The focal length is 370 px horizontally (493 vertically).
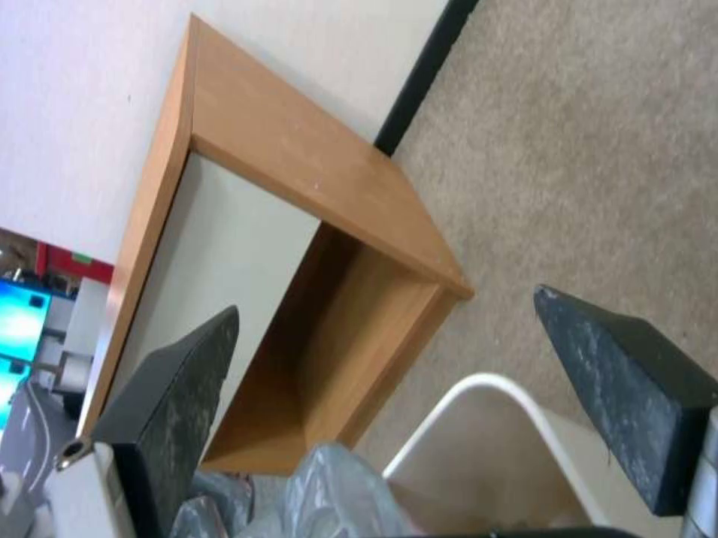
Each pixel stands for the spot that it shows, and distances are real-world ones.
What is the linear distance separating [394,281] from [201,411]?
21.40 inches

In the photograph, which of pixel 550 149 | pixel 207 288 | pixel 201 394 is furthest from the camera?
pixel 550 149

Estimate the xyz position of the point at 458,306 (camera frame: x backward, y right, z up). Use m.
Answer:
(-0.601, 0.163, -0.046)

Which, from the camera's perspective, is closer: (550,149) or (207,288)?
(207,288)

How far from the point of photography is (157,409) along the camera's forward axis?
77 millimetres

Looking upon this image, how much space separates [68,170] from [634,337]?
803mm

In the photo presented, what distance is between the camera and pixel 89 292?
1.008m

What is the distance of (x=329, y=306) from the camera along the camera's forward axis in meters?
0.764

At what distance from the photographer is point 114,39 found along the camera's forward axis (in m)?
0.569

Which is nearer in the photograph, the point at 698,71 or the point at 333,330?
the point at 698,71

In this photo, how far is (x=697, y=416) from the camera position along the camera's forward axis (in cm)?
7.2

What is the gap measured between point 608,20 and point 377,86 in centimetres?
38.9

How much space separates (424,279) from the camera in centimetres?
57.9

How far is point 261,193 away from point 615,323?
1.118ft

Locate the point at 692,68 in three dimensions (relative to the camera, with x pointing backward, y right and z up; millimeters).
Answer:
(-429, 390, 176)

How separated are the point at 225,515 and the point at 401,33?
3.112 ft

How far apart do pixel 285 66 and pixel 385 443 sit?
0.541m

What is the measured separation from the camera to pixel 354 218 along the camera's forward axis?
44.7cm

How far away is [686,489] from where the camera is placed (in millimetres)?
76

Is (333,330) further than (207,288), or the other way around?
(333,330)

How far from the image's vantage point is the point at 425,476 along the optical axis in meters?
0.292

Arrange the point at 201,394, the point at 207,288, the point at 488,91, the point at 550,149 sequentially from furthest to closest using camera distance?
the point at 488,91
the point at 550,149
the point at 207,288
the point at 201,394

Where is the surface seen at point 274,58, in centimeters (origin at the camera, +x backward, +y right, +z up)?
(-65.6, -15.1, 28.2)
